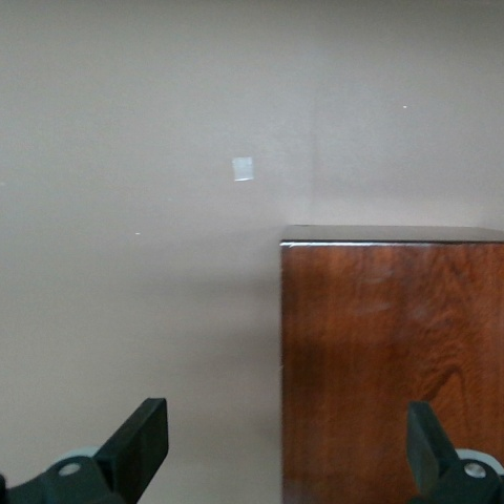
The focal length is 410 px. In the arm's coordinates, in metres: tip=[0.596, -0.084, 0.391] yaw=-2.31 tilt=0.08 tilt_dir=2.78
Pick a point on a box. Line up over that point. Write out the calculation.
Box: at (417, 358)
Spot straight below the gripper: (295, 295)
Gap right in the image ≈ 0.107 m
Gap up in the image ≈ -0.061 m
Image right, in the arm's axes = (cos(yaw), sin(yaw)) = (cos(-2.31), sin(-2.31)) = (-0.674, -0.739)
Image up, in the arm's axes = (-sin(yaw), cos(yaw)) = (0.739, -0.674)
Move = gap right × image right + gap up × image up = 0.107 × (-0.674, -0.739) + (-0.061) × (0.739, -0.674) = (-0.117, -0.038) m
Target = tip + move = (0.596, -0.084) + (-0.117, -0.038) = (0.479, -0.122) m
Length of the move = √((-0.117)² + (-0.038)²) = 0.123 m
Lined up to begin with (within 0.02 m)? 0.123 ≥ 0.02, so no
